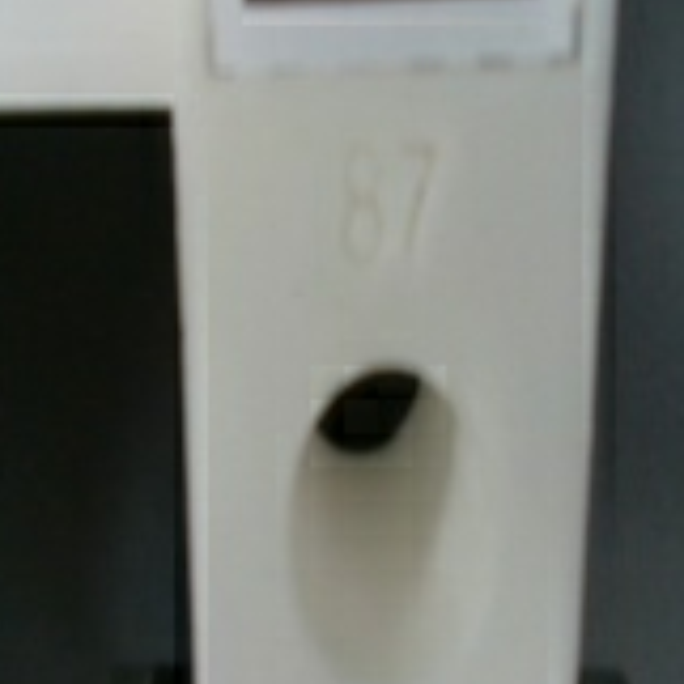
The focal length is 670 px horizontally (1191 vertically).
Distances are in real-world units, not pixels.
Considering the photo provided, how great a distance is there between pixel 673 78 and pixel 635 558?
33mm

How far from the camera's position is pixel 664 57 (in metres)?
0.077

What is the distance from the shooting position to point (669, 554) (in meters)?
0.086

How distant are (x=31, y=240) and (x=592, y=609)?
75mm

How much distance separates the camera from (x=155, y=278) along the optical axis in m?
0.081

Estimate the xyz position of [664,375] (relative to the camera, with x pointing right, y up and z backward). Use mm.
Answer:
(39, -2, -83)

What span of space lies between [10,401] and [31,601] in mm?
15

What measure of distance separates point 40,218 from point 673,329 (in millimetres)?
76

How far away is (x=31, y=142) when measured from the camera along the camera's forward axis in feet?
0.257

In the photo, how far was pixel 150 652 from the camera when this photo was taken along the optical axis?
88 mm

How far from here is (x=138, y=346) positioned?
8.2cm

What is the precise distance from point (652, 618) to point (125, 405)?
6.8 cm

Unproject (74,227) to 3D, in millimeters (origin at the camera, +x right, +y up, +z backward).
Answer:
(-32, 8, -80)

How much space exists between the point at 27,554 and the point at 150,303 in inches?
1.01

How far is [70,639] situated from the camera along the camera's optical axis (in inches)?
3.44

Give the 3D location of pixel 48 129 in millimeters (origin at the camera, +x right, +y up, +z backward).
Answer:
(-34, 14, -78)

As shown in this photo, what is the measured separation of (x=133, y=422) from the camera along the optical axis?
8.3 centimetres

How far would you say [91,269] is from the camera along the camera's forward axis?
81 mm
